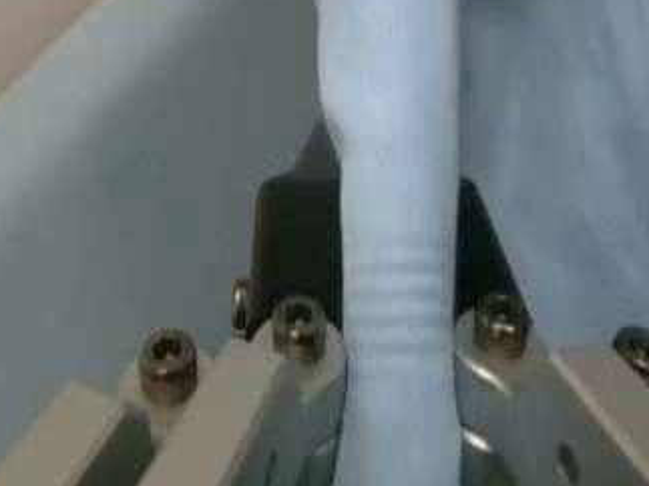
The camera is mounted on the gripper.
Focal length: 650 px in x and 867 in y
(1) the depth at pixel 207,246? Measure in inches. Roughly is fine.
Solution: 26 in.
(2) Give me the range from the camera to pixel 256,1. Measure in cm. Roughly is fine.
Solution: 65 cm.
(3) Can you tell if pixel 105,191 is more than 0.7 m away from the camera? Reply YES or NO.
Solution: NO.
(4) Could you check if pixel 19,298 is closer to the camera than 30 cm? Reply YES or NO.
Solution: NO.
